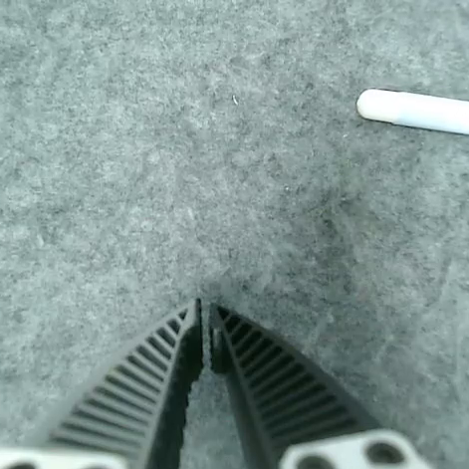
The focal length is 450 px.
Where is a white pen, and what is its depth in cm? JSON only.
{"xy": [454, 114], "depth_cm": 17.2}
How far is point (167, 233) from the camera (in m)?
0.160
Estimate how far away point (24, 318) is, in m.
0.149
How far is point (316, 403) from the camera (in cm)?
8.8
